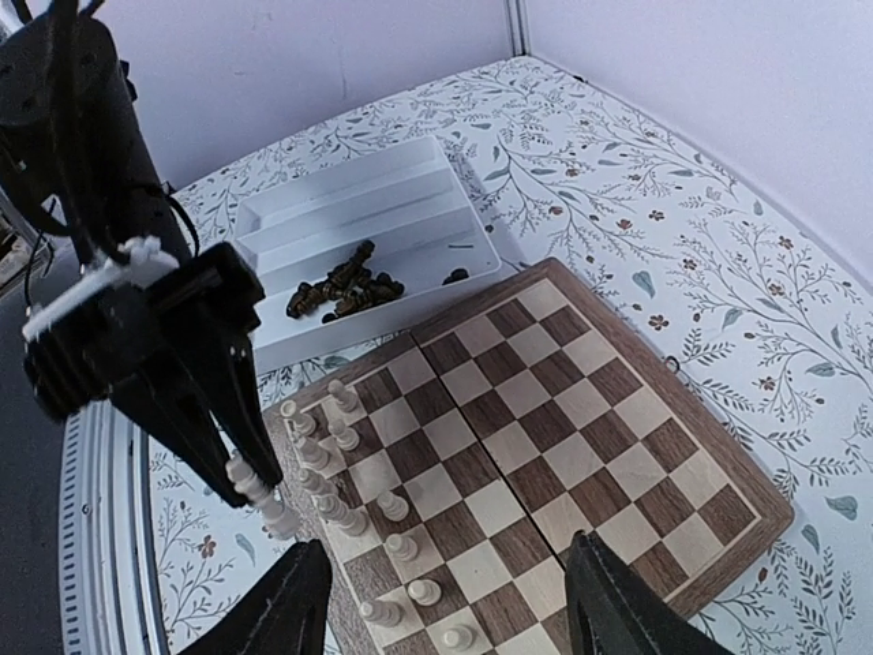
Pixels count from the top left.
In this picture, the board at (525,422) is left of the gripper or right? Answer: right
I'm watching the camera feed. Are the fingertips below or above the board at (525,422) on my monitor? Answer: below
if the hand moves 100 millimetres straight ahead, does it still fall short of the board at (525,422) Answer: yes
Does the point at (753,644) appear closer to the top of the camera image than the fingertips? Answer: no
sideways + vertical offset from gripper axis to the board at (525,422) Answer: 58 millimetres right, 103 millimetres down
